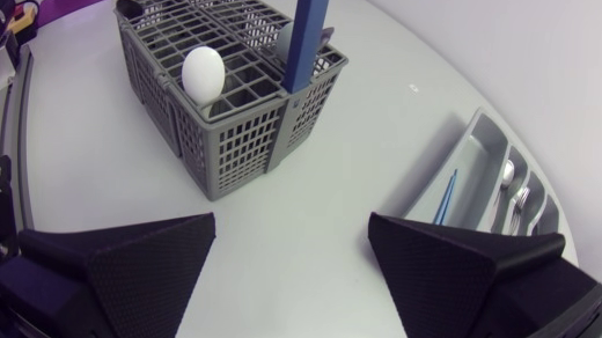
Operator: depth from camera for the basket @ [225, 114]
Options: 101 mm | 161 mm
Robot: 161 mm
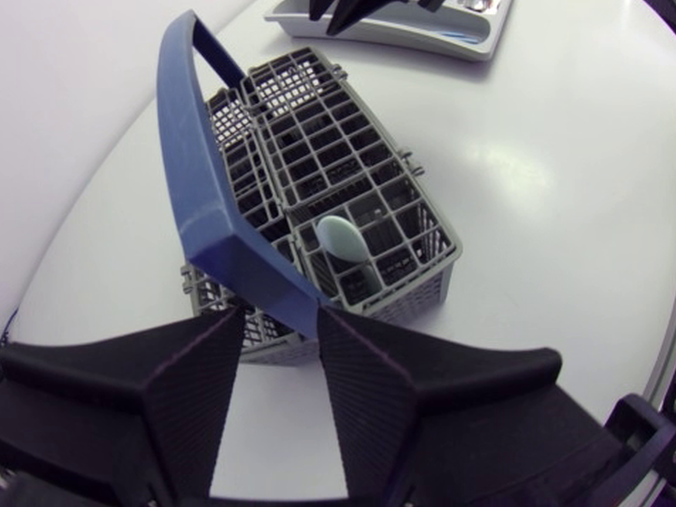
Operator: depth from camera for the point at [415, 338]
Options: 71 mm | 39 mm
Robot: 71 mm
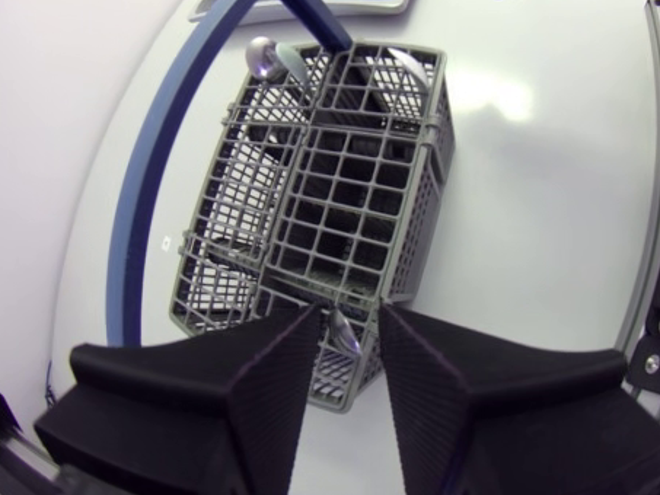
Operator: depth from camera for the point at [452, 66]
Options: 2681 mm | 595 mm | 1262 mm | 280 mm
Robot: 280 mm
